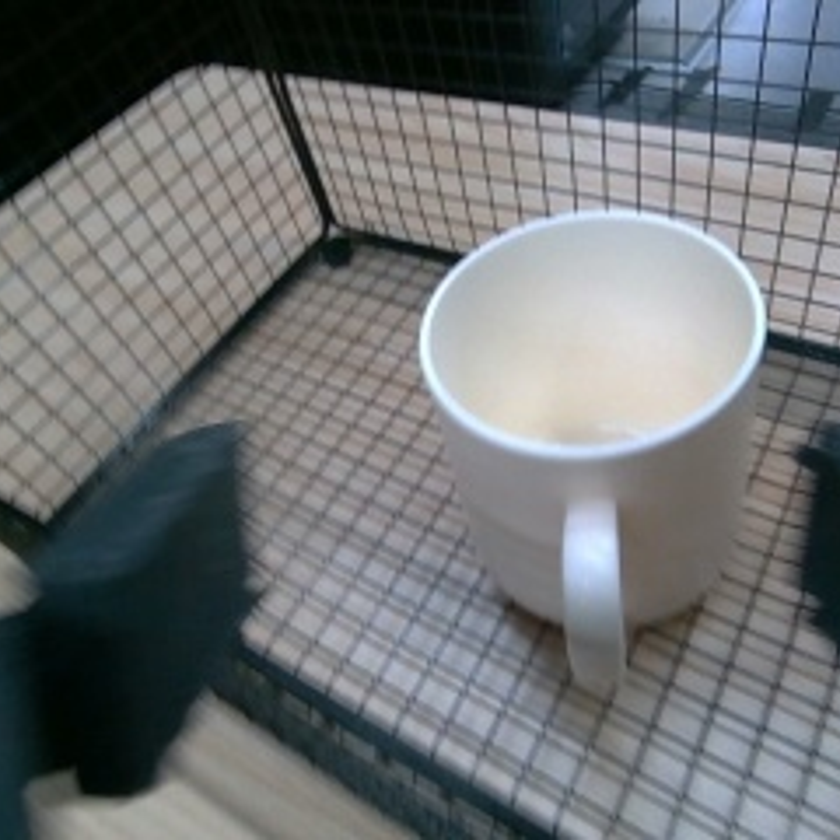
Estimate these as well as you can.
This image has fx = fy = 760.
Q: Within the frame, could more equal-width items be lined up side by side to the left of the mug seen at (589, 418) than to its right?
[1] no
[2] yes
A: 2
Q: If a lamp at the camera lit two equally pale objects, which would get less light, the handle seen at (593, 593) or the mug seen at (589, 418)?
[1] the mug
[2] the handle
A: 1
